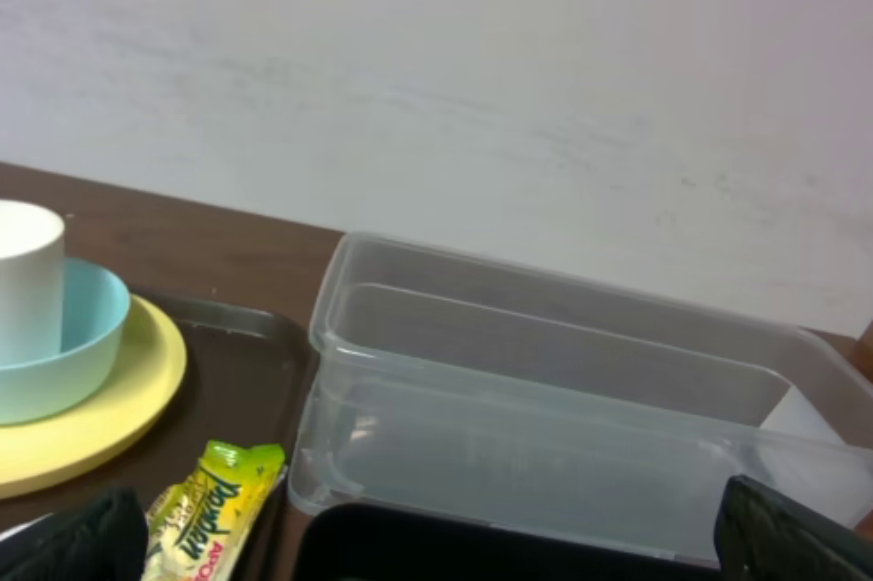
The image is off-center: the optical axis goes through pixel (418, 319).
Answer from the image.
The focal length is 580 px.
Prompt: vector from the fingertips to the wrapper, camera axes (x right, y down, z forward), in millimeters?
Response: (-91, 57, 147)

